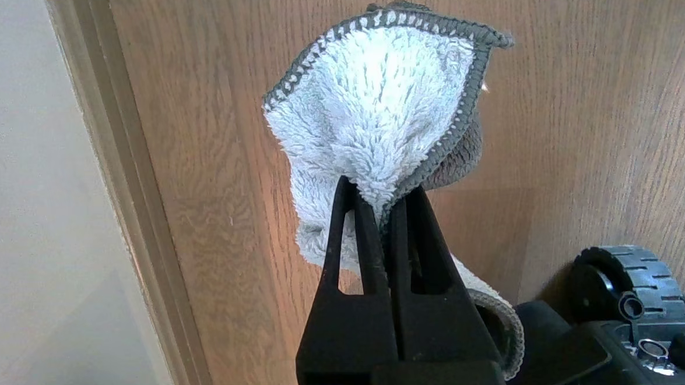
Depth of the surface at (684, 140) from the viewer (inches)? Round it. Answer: The camera is 19 inches from the surface at (684, 140).
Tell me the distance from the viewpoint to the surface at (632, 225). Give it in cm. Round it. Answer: 52 centimeters, roughly.
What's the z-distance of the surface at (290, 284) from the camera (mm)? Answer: That's 563 millimeters.
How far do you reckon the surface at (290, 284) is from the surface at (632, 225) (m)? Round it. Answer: Best guess: 0.49 meters.
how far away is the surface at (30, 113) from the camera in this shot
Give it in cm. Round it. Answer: Its depth is about 32 centimeters.
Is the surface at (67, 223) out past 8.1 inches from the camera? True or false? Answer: true
